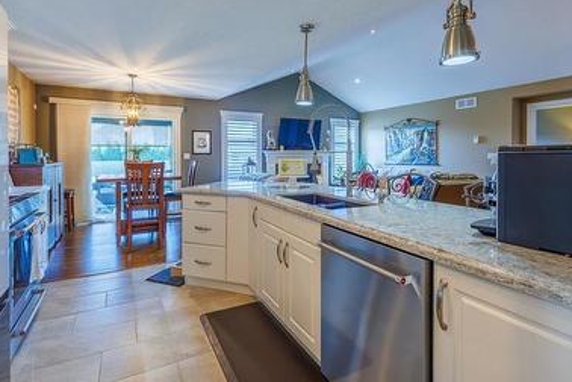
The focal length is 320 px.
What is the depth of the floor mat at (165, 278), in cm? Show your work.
Opposite edges: (146, 277), (184, 284)
Real span ~ 35.1 cm
Span in the image = sqrt((184 - 146)**2 + (284 - 277)**2) = 39 px
Depth = focal length * real span / span in the image = 320 * 35.1 / 39 = 288.0 cm
